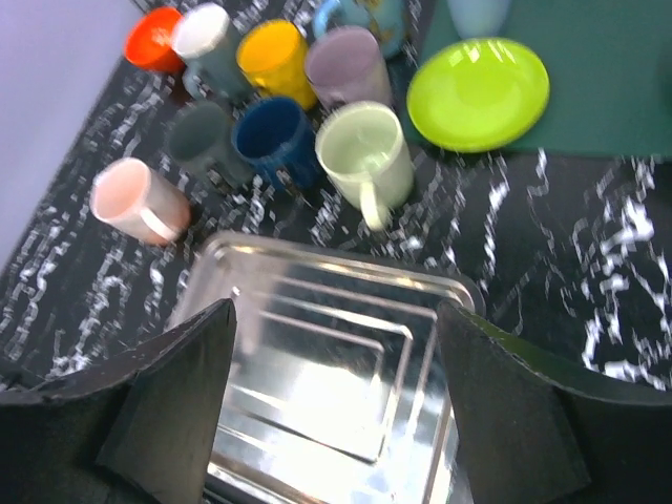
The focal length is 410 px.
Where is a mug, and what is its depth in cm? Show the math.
Pixel: (360, 144)
Endpoints: (339, 109), (399, 205)
Size in the image = sqrt((399 - 339)^2 + (205 - 109)^2) = 113 px
Real size: about 11.9 cm
Distance = focal length * real size / size in the image = 410 * 11.9 / 113 = 43.2 cm
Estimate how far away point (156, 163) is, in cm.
62.4
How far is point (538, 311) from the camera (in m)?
0.38
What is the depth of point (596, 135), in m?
0.41
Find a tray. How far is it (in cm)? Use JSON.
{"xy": [337, 415], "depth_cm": 40.4}
